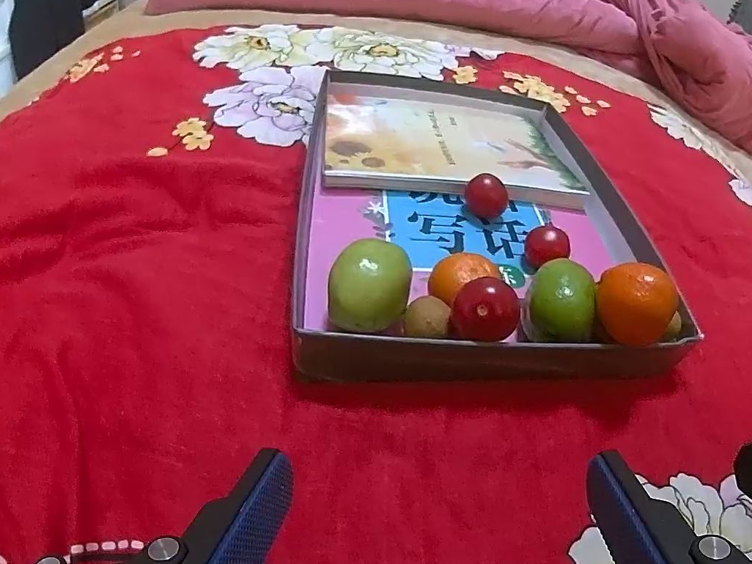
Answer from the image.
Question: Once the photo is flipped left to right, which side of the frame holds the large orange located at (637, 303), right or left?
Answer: Left

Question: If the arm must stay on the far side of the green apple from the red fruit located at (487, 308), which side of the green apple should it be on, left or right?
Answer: Left

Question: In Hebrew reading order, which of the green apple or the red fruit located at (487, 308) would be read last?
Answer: The green apple

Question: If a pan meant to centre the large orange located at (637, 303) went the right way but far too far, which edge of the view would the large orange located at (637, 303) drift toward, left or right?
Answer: Left

